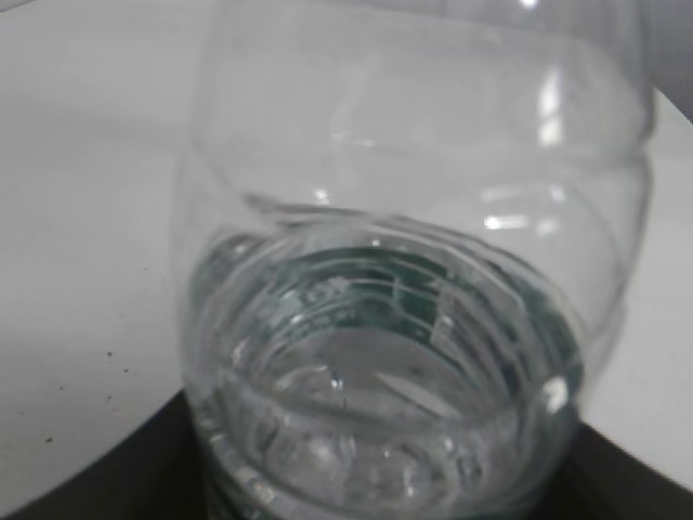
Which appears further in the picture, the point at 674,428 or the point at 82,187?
the point at 82,187

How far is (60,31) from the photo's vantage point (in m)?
0.372

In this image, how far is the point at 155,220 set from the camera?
0.761 feet

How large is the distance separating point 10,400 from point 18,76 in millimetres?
234

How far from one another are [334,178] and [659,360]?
0.164 metres

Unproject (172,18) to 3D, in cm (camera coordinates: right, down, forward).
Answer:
(-13.3, -17.1, 41.2)

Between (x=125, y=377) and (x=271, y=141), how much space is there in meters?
0.159

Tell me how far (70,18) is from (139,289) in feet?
0.948

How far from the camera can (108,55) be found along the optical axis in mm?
351

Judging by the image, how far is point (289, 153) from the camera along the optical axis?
0.942 feet

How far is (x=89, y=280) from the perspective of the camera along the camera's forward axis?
20.1cm

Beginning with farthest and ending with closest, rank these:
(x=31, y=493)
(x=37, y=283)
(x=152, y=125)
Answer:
1. (x=152, y=125)
2. (x=37, y=283)
3. (x=31, y=493)

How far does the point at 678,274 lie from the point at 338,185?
159mm

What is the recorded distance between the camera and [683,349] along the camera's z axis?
0.200m

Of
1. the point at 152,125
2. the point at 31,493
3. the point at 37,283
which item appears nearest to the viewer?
the point at 31,493

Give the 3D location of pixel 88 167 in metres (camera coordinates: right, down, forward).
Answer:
(-0.123, -0.036, 0.257)

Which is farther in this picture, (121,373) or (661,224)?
(661,224)

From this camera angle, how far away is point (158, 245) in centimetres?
22.0

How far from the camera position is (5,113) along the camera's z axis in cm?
28.6

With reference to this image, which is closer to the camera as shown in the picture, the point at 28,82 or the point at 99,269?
the point at 99,269

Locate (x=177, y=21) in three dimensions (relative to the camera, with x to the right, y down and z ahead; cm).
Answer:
(-13.0, -16.9, 41.1)

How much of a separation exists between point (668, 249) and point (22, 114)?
33.1 centimetres

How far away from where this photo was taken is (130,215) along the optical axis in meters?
0.233
